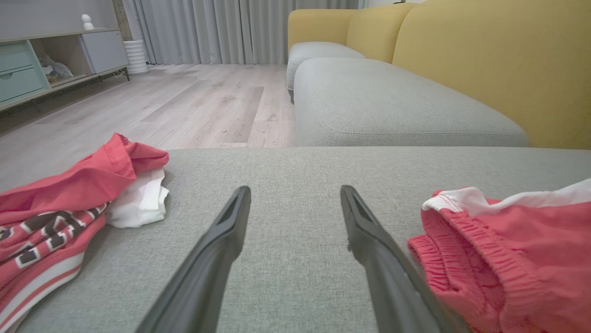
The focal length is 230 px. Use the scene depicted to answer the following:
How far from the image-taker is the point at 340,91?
70.1 centimetres

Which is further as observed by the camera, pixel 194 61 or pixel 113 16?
pixel 194 61

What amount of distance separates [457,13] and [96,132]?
1919 mm

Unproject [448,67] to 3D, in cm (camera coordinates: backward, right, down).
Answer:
(-90.8, 63.3, -44.9)

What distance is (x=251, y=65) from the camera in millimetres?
3260

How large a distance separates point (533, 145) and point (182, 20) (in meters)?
3.871

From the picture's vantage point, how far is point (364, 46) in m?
1.860

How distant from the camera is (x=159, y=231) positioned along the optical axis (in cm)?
21.1

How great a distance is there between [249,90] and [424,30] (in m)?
1.462

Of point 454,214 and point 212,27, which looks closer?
point 454,214

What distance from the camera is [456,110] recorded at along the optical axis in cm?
57.6

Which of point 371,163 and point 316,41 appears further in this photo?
point 316,41

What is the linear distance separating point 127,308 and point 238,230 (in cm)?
14.2

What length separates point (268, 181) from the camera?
276 millimetres

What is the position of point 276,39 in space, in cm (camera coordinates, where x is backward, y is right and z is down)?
(-320.3, -27.0, -196.7)

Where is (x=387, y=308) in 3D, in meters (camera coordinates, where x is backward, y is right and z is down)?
(-0.064, 0.027, 0.038)

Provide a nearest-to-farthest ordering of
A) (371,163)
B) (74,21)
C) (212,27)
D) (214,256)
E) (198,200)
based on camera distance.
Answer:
(214,256) → (198,200) → (371,163) → (74,21) → (212,27)

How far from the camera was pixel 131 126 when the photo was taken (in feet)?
4.524

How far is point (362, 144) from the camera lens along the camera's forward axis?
513 millimetres

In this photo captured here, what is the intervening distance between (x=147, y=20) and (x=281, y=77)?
2.172 metres

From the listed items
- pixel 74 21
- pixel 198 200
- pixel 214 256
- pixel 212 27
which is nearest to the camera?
pixel 214 256

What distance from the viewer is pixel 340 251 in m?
0.188

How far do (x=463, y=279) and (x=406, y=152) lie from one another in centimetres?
25.4
